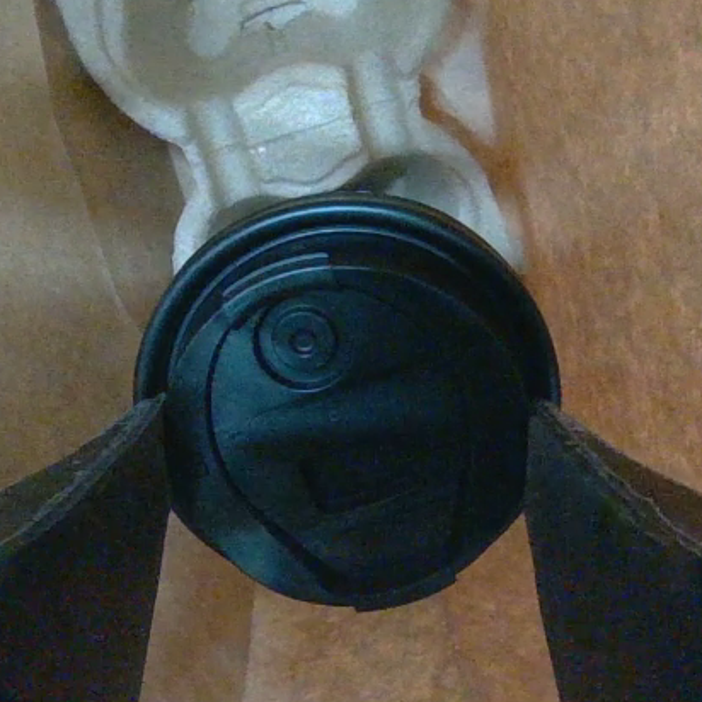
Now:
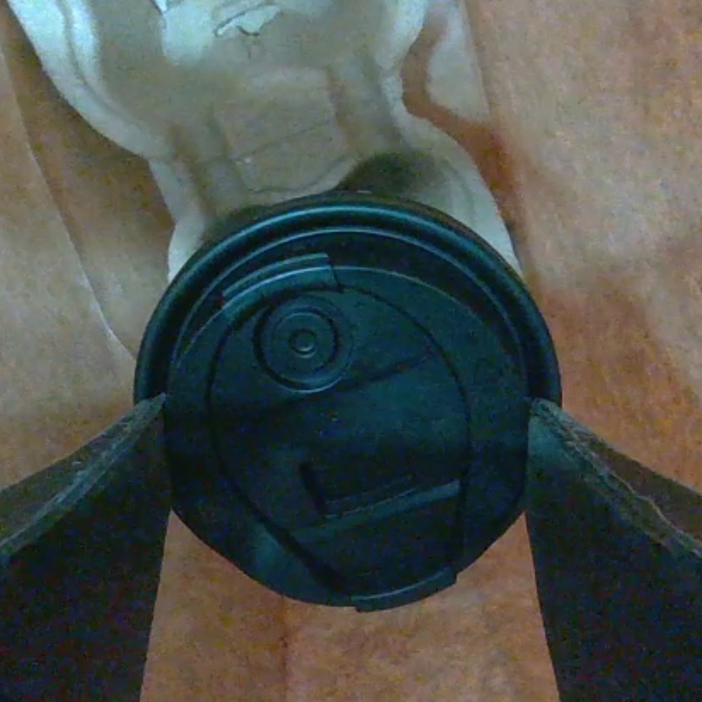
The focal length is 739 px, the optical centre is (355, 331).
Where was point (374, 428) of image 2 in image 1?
moved
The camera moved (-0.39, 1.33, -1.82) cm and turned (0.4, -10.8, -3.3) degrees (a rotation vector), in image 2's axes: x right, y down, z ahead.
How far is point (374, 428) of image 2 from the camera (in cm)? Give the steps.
In image 1: it moved, so can't triangulate
Depth ≈ 13.9 cm
